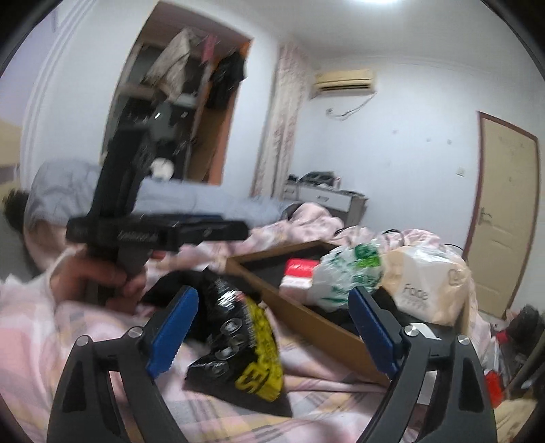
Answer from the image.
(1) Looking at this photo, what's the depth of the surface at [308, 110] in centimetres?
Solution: 250 centimeters
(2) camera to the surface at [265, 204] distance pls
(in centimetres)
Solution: 135 centimeters
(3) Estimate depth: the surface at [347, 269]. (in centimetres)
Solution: 21 centimeters
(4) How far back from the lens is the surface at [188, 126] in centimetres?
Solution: 202 centimeters
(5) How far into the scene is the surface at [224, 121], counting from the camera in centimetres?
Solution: 178 centimeters
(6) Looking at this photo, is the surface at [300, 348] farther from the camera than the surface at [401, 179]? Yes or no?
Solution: no
